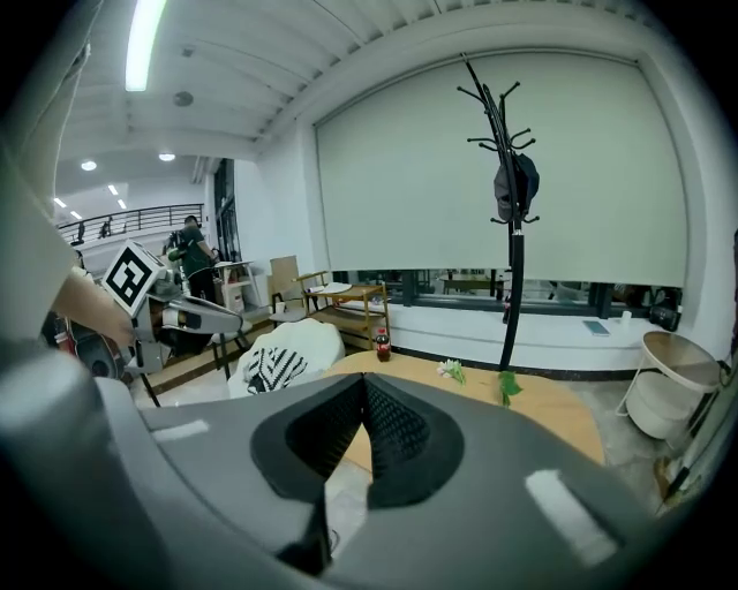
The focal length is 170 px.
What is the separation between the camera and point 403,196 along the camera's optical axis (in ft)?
4.321

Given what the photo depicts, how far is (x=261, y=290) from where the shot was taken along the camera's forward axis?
2.442 metres

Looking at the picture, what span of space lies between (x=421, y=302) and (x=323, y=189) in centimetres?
158.8

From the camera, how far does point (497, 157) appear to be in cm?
85.0

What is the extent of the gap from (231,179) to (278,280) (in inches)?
161.81

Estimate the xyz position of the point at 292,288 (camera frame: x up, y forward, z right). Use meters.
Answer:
(-0.018, 1.855, -0.809)

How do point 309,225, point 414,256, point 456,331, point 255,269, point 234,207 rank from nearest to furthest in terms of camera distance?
point 456,331 → point 414,256 → point 309,225 → point 255,269 → point 234,207

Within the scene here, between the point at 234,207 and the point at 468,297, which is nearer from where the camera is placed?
the point at 468,297

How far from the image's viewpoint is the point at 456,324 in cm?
114.2

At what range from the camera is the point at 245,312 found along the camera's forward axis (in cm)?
228.1

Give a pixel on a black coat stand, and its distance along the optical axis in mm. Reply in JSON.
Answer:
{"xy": [512, 300], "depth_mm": 653}

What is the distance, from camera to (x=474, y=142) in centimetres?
89.8

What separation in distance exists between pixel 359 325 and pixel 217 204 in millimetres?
7009

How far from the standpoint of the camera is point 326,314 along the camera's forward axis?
1.500m

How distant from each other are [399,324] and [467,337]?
1.745ft

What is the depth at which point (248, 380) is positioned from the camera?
3.036ft

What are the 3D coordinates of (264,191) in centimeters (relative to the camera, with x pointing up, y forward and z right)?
(137.5, 213.7, -145.1)

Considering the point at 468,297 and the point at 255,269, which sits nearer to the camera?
the point at 468,297
